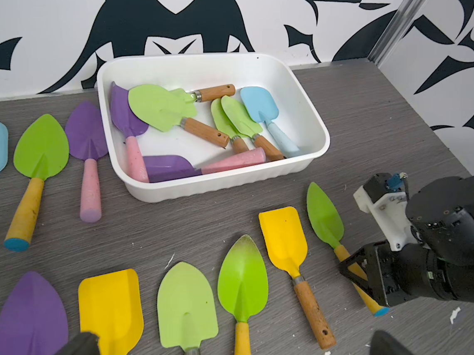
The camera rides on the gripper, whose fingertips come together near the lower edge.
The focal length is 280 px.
the pink handle seen at [90, 187] forward distance from tips along the approach axis:
287 mm.
distance from fingertips to the yellow shovel seen at [109, 302]:
281 mm.
lateral move to align with the pink handle seen at [90, 187]:
Left 191 mm.
